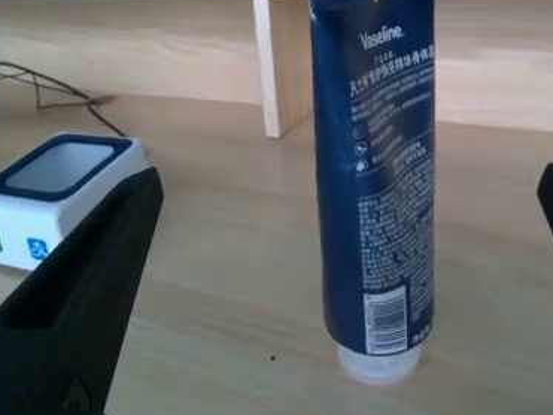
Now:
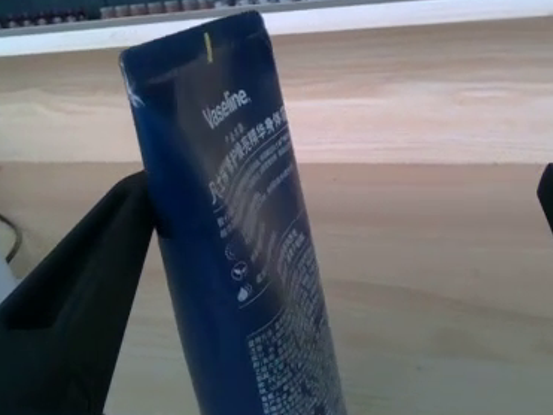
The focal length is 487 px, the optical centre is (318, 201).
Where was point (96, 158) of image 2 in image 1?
[202, 96]
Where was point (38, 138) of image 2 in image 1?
[153, 73]
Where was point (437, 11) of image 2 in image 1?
out of view
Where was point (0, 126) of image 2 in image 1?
[122, 59]
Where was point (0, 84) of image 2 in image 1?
[127, 21]
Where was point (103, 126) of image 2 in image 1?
[213, 66]
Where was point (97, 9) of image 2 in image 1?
out of view
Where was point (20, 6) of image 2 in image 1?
out of view
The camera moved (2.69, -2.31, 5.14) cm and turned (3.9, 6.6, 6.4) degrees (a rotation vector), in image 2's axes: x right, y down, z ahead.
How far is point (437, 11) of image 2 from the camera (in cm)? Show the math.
In image 1: out of view, so can't triangulate
Depth ≈ 37.1 cm
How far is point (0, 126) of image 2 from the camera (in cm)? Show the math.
In image 1: (122, 59)
Lens distortion: small
Without the rotation = (122, 59) rotated by (-3.9, -6.6, -6.4) degrees = (44, 114)
Disparity in x = 44 - 0 = 44 px
Pixels from centre = 44 - 318 = -274 px
Depth = (focal length · move right - pixels from centre · move ahead) / disparity = (487 · 2.69 - (-274) · 5.14) / 44 = (1310.03 - (-1408.36)) / 44 = 2718.39 / 44 = 61.8 cm
